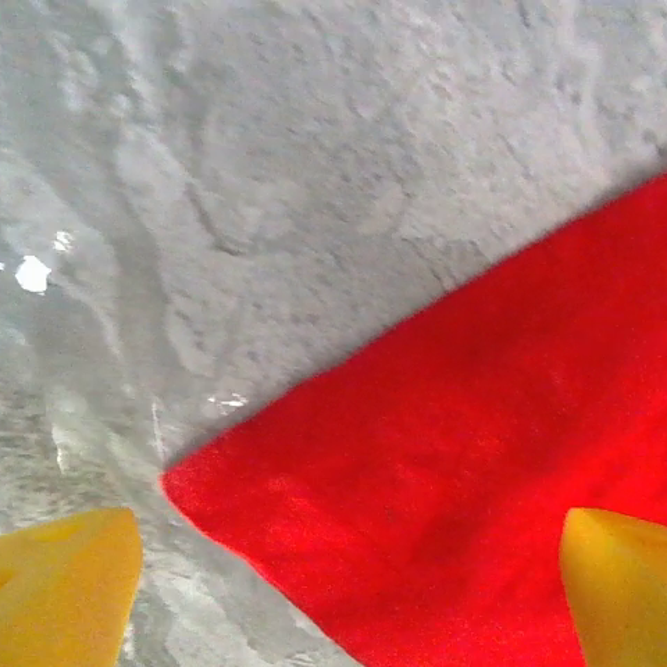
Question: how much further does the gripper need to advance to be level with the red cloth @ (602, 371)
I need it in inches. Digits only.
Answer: 0.8

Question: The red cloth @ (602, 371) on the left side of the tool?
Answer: no

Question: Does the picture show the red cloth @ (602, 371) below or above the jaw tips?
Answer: above

